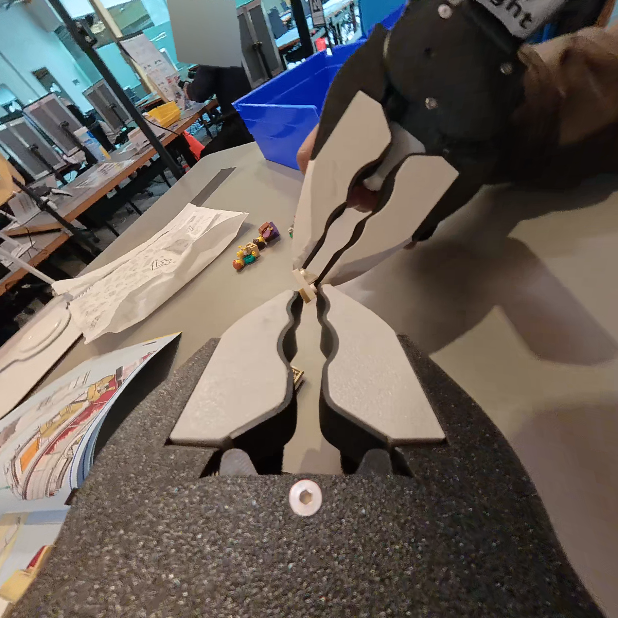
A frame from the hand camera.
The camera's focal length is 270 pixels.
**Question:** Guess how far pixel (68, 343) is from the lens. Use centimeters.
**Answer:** Approximately 35.7 centimeters.

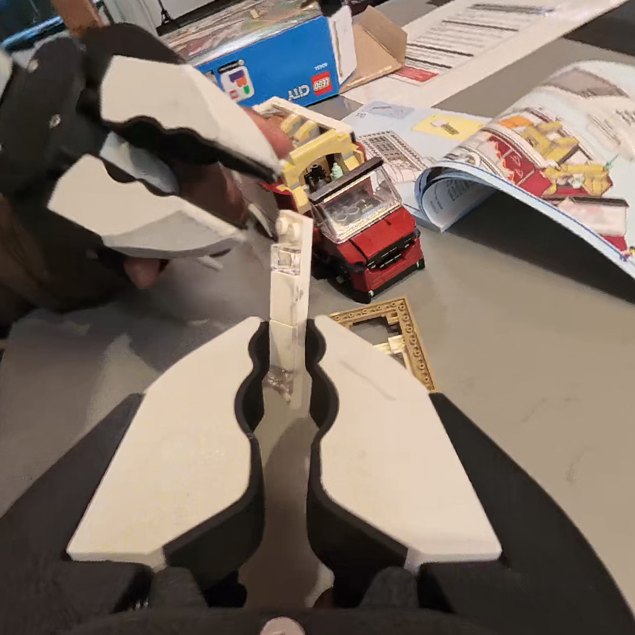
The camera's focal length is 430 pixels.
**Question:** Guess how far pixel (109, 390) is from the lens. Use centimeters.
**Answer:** Approximately 26.7 centimeters.

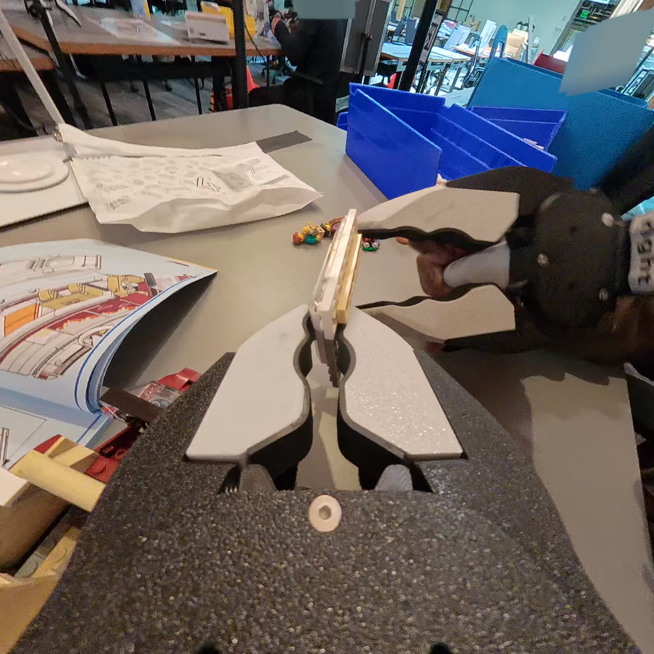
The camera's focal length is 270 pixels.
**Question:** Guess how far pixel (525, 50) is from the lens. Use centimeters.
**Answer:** Approximately 370.6 centimeters.

